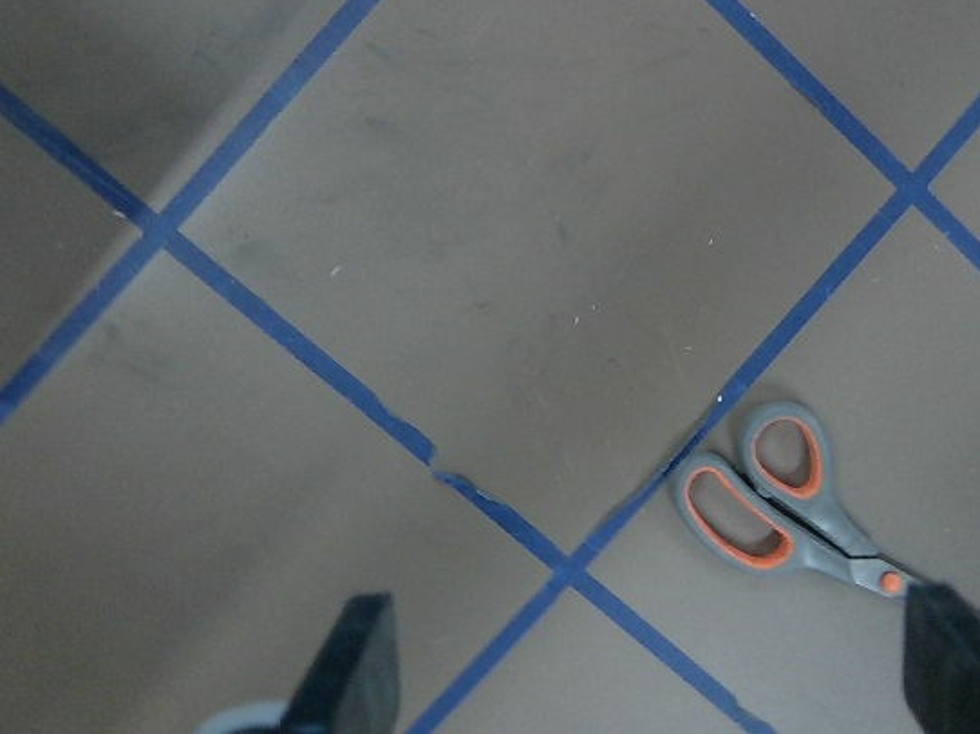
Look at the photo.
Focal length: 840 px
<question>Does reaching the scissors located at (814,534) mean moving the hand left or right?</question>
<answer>right</answer>
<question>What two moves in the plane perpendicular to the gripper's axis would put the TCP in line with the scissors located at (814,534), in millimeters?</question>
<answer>right by 96 and down by 76</answer>
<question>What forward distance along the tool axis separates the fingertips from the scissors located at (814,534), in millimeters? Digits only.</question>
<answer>232</answer>
